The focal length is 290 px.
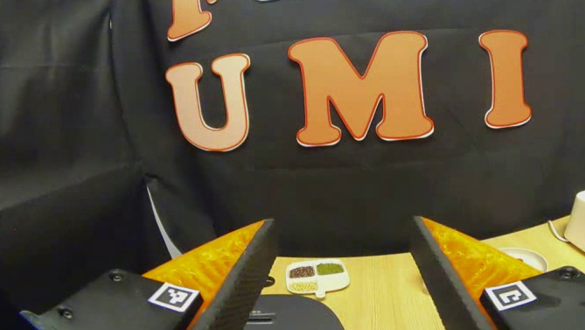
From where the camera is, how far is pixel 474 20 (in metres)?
0.514

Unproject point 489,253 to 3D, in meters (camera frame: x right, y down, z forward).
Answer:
(0.083, 0.051, 0.097)

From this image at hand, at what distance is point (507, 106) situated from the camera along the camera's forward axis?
54.0 cm

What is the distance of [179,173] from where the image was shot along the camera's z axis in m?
1.038

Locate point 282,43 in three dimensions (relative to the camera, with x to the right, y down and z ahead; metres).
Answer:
(-0.038, -0.374, 0.700)

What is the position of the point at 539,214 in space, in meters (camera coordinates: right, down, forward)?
(0.687, 0.218, 0.565)

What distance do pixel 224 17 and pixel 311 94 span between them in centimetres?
41.0

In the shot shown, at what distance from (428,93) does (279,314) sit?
63.7 centimetres

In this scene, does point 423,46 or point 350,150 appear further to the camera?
point 350,150

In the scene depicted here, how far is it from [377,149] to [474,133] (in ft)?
0.862

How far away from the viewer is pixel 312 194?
80.7 centimetres

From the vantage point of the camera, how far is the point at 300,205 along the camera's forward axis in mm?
832

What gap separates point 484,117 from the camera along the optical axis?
0.578 meters

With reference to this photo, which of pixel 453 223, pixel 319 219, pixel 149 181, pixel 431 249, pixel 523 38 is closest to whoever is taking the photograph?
pixel 431 249

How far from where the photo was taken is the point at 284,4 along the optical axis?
0.664 meters

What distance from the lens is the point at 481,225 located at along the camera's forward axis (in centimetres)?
65.0

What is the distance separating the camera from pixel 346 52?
64.6 centimetres

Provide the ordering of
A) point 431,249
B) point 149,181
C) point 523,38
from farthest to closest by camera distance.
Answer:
point 149,181 → point 523,38 → point 431,249

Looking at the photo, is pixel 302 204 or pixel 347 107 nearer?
pixel 347 107

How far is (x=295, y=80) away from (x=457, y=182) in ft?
1.767

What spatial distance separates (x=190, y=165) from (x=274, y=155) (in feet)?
1.287

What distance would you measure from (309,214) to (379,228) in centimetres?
21.0

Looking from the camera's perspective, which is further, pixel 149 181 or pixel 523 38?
pixel 149 181
